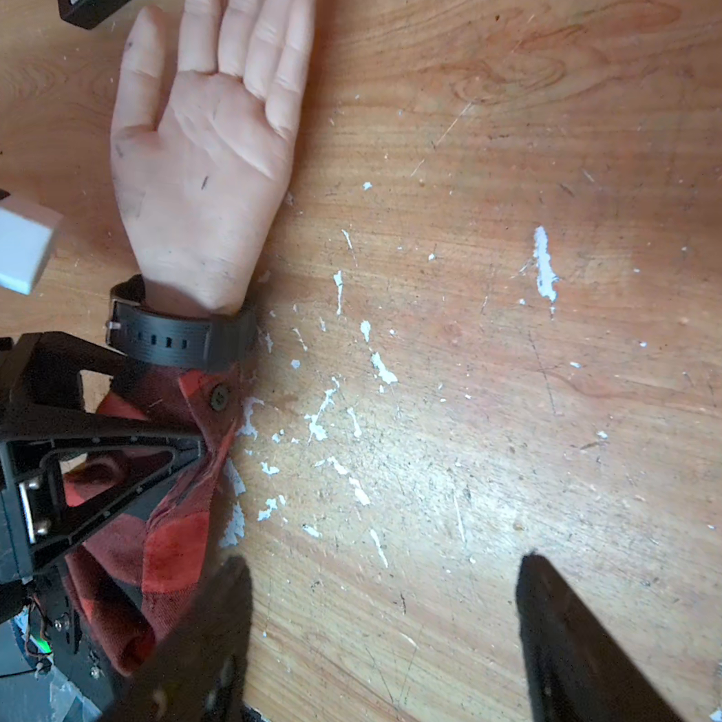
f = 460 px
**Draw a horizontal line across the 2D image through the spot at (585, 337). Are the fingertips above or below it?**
The fingertips appear below the spot at (585, 337) in the 2D image.

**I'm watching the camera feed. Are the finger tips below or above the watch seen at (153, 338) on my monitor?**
In the photo, the finger tips are below the watch seen at (153, 338).

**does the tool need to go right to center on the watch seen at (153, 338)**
No.

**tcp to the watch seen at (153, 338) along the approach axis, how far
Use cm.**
It's 12.9 centimeters.

